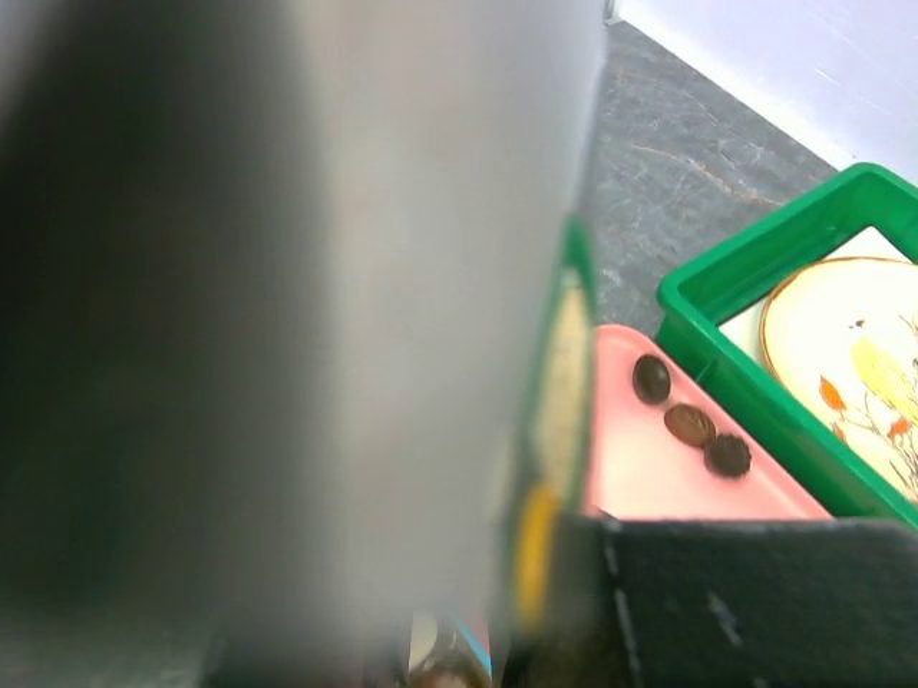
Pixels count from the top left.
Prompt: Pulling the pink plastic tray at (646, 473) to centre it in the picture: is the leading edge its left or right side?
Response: left

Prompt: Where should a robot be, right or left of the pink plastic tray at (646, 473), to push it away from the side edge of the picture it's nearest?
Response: right

